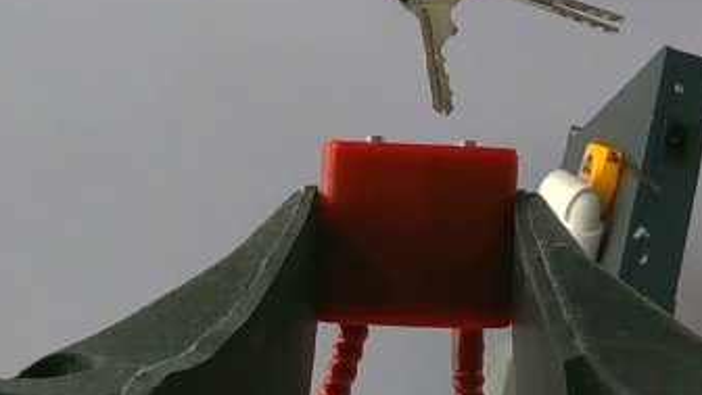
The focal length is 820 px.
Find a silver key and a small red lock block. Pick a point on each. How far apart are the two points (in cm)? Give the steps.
Silver key: pixel (433, 9), depth ≈ 15.0 cm
Small red lock block: pixel (414, 216), depth ≈ 13.5 cm
Difference in the image plane ≈ 3.6 cm
Depth difference = 15.0 - 13.5 = 1.5 cm
Distance = sqrt(difference in the image plane^2 + depth difference^2) = sqrt(3.6^2 + 1.5^2) = 3.9 cm
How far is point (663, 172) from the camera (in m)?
0.572
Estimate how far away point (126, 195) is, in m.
0.759
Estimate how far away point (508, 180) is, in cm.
13.8
